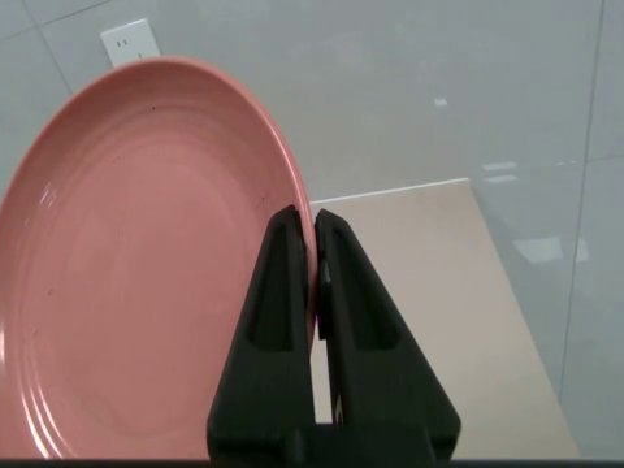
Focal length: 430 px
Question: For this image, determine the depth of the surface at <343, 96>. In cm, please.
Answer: about 64.1 centimeters

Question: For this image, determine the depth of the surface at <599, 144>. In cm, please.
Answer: about 64.9 centimeters

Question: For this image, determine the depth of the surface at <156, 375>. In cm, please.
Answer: about 15.5 centimeters

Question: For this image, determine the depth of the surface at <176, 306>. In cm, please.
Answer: about 15.7 centimeters

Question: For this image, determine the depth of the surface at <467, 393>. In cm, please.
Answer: about 38.5 centimeters

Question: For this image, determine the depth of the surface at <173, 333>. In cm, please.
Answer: about 15.5 centimeters

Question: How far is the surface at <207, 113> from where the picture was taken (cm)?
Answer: about 16.0 centimeters

